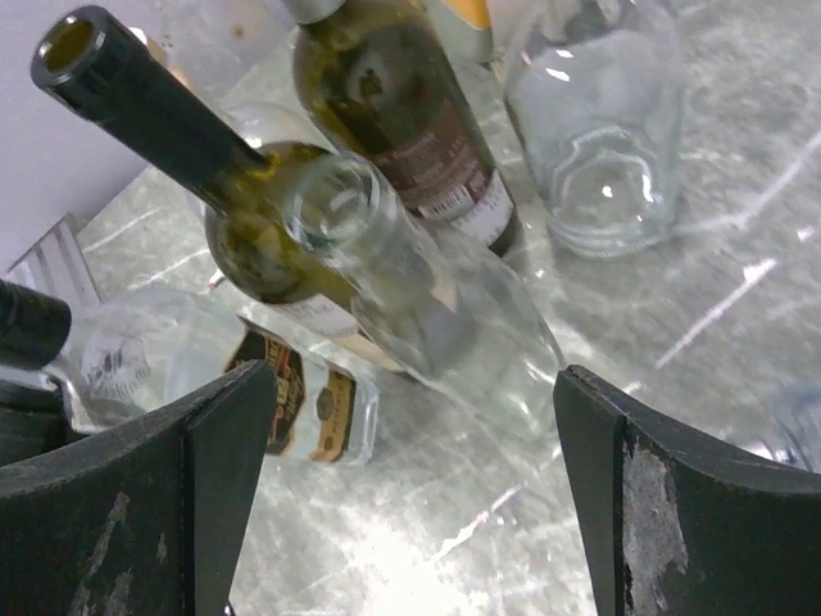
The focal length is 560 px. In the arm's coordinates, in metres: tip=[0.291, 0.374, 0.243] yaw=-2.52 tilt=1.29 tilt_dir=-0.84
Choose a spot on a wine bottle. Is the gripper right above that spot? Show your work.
Wine bottle: at (375, 77)
Going straight down, the gripper lands at: (552, 469)
Error right in the image: about -0.036 m
Error up in the image: about 0.147 m
Image right, in the arm's axes = (cos(yaw), sin(yaw)) = (cos(-2.52), sin(-2.52)) = (-0.813, -0.582)
Image up, in the arm's axes = (-sin(yaw), cos(yaw)) = (0.582, -0.813)
Move = error right * image right + error up * image up = -0.036 * (-0.813, -0.582) + 0.147 * (0.582, -0.813) = (0.115, -0.099) m
Goal = tip + move = (0.291, 0.374) + (0.115, -0.099) = (0.406, 0.275) m
Length of the move = sqrt(0.115^2 + (-0.099)^2) = 0.152 m
Lined up (within 0.02 m)? 0.152 >= 0.02, so no
